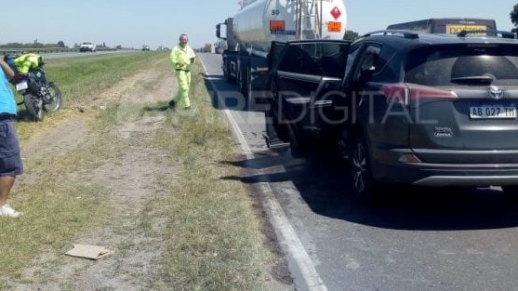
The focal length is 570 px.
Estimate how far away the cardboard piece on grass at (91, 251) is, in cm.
474.8
